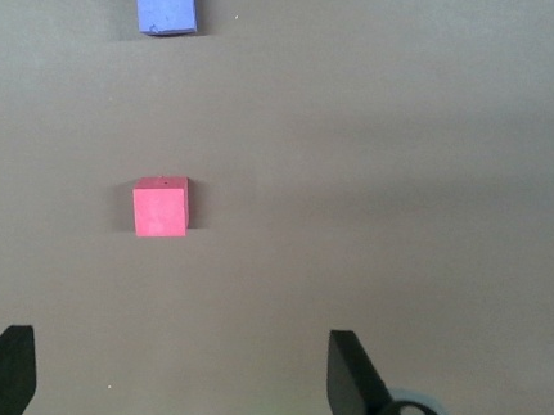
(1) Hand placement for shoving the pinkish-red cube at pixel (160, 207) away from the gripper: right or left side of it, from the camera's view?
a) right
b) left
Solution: a) right
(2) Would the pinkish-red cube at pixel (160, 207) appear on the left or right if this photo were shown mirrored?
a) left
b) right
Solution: b) right
